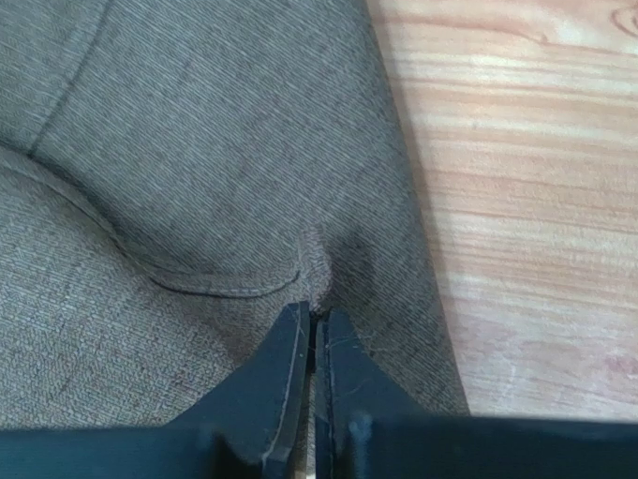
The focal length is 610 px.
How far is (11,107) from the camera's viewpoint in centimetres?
20.5

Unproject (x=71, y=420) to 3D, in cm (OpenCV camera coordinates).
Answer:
(-6.5, 4.7, 15.6)

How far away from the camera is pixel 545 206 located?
173 mm

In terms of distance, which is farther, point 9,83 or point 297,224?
point 9,83

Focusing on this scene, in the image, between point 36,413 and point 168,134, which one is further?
point 168,134

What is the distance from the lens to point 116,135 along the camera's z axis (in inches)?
7.70

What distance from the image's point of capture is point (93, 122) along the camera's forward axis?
0.198 m

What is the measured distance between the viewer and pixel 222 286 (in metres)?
0.179

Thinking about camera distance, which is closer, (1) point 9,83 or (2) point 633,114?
(2) point 633,114

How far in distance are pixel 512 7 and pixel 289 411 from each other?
0.147 meters

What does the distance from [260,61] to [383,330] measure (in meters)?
0.087

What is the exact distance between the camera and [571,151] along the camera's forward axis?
173 millimetres

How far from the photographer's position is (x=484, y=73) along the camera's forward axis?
0.590 ft

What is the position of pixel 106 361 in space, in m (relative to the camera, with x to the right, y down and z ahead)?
(-0.056, 0.032, 0.157)

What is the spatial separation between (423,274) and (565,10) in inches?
3.45

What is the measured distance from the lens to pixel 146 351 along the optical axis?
15.6 centimetres

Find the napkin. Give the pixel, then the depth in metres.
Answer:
(1, 172), 0.183 metres

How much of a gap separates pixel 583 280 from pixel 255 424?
123mm
